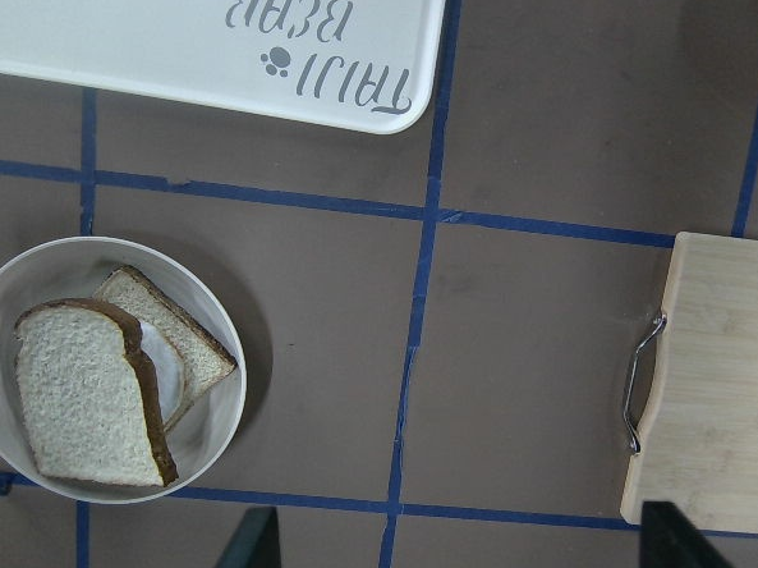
On which side, left or right, of the fingers is the bread @ (x=86, y=376)? left
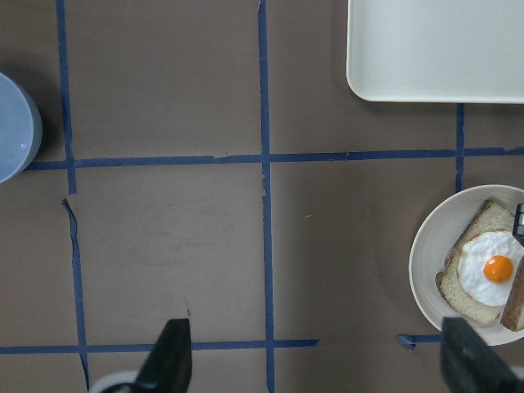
On which side, left or right, of the fingers is the plate @ (x=448, y=220)? right
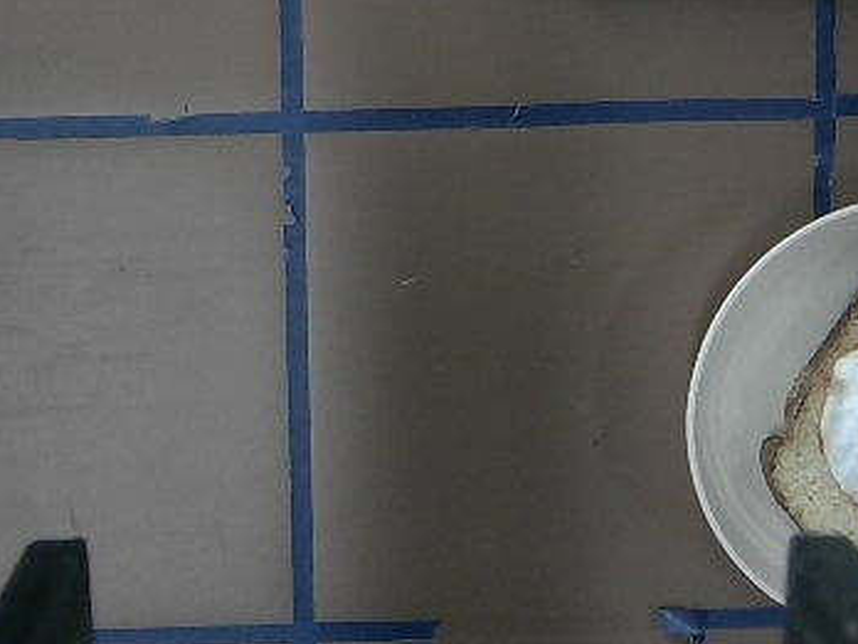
On which side, left or right, of the fingers is the plate @ (x=790, y=299)? right
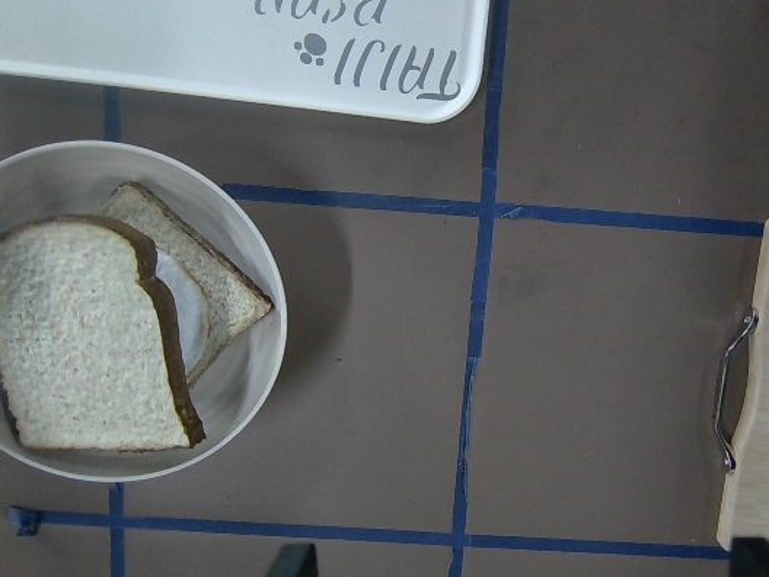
On which side, left or right, of the fingers is the bread @ (x=92, y=369)? left
